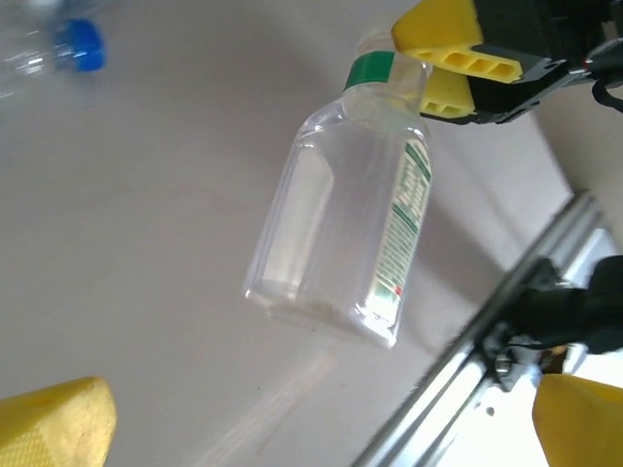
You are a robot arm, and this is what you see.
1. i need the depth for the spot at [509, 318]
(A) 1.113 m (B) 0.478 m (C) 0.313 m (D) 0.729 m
B
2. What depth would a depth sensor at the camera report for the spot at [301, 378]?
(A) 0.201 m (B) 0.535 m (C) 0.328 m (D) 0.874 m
C
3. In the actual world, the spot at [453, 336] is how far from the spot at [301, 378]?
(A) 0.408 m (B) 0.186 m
B
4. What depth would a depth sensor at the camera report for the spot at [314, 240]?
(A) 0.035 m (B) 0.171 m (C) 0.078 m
B
